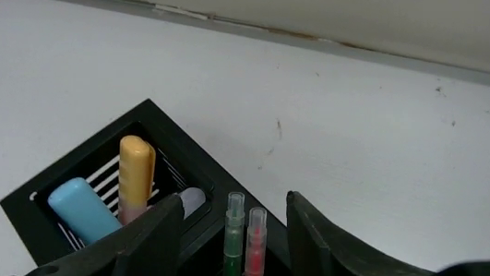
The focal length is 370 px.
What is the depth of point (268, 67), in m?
0.421
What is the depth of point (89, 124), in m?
0.396
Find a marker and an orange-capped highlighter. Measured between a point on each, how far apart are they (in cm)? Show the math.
Marker: at (74, 201), depth ≈ 20.8 cm
Orange-capped highlighter: at (137, 155), depth ≈ 21.9 cm
Gap in the image plane ≈ 4.3 cm
Depth gap = 21.9 - 20.8 = 1.1 cm
Total distance = √(gap in the image plane² + depth gap²) = √(4.3² + 1.1²) = 4.4 cm
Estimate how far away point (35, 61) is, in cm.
45.6
